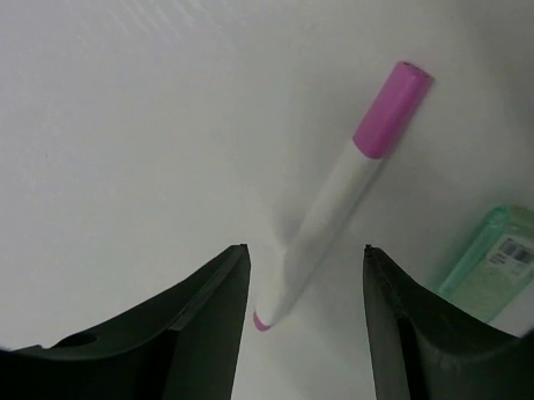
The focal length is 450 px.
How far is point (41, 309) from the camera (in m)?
0.221
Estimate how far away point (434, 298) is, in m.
0.097
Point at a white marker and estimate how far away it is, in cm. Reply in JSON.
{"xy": [407, 84], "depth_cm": 14.2}
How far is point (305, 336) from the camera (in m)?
0.205
